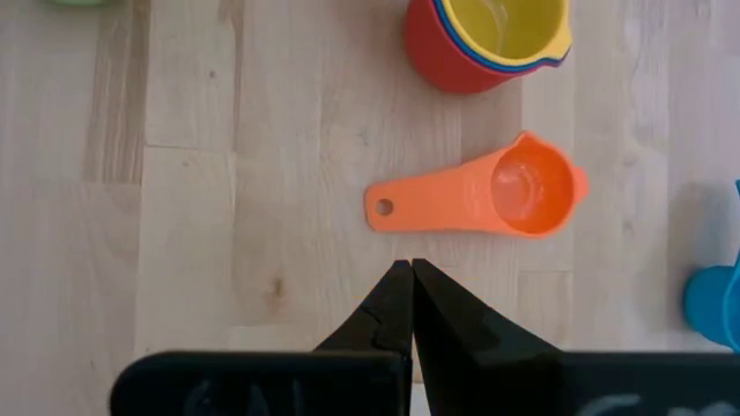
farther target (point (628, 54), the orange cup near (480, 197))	Point (628, 54)
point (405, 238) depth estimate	0.235 m
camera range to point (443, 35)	0.185 m
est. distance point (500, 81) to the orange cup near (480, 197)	0.065 m
